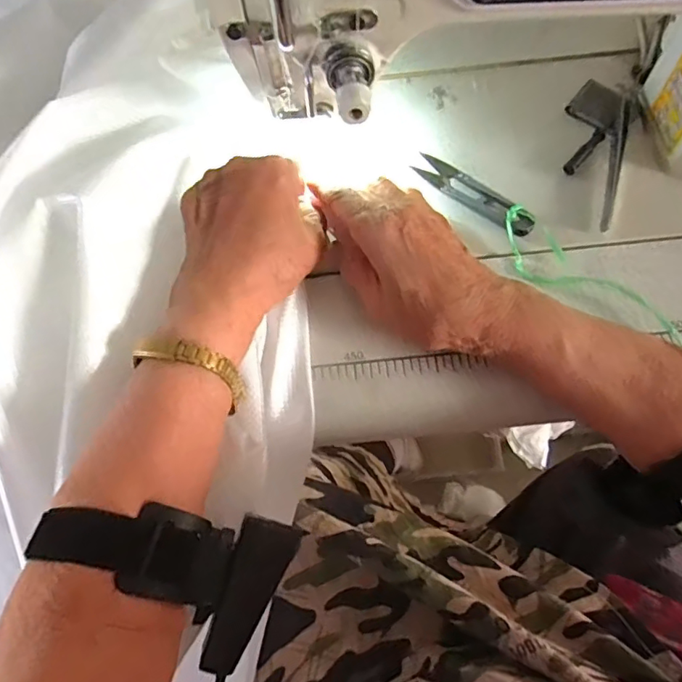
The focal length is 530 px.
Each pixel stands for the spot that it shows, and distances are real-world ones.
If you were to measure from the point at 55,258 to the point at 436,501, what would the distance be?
760 millimetres

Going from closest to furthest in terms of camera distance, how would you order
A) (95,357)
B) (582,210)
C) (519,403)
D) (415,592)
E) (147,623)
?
1. (147,623)
2. (95,357)
3. (519,403)
4. (582,210)
5. (415,592)

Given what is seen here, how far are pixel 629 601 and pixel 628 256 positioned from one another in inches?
10.85

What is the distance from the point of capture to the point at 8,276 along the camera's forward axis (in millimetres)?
266

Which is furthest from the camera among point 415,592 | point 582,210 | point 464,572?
point 464,572

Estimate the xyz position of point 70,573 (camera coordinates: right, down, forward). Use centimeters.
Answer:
(-10.3, 8.9, 20.3)

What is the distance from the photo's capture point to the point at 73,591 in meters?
0.200

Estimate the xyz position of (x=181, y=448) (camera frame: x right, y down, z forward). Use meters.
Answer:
(-0.072, 0.049, 0.241)

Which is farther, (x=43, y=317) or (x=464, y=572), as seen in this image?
(x=464, y=572)

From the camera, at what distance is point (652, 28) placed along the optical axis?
0.382 meters

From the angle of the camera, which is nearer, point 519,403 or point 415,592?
point 519,403

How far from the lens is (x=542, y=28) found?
0.424 meters

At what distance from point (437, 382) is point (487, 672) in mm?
208

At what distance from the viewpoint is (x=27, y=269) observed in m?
0.273

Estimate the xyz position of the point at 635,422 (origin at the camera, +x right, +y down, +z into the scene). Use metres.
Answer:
(0.155, 0.043, 0.275)

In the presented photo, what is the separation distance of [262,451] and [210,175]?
159 mm

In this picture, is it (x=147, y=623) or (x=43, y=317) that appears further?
(x=43, y=317)

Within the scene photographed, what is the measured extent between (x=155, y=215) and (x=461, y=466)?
718 mm

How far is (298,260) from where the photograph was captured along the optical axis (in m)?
0.298

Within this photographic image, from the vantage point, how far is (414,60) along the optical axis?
1.428 feet

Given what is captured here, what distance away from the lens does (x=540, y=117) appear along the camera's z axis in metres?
0.395

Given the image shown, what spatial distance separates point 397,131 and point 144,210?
20.2 cm

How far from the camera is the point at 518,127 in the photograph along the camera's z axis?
39.6cm
